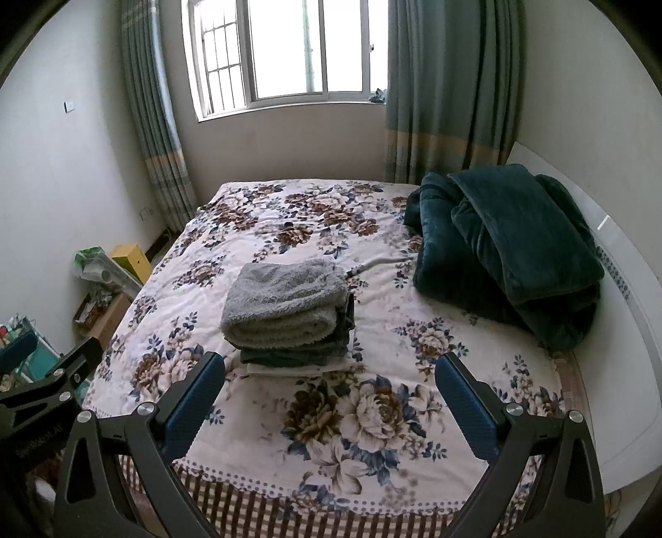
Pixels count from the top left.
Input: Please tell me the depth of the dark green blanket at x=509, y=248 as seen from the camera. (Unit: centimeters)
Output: It's about 68.4 centimeters away.
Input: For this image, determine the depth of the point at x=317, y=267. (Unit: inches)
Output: The depth is 27.5 inches.
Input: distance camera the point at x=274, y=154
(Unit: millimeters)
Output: Around 1715 millimeters.
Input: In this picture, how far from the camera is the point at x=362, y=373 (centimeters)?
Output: Its depth is about 71.9 centimeters.
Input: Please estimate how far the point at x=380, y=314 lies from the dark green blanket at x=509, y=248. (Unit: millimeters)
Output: Close to 506 millimeters.
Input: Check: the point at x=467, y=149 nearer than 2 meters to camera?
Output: Yes.
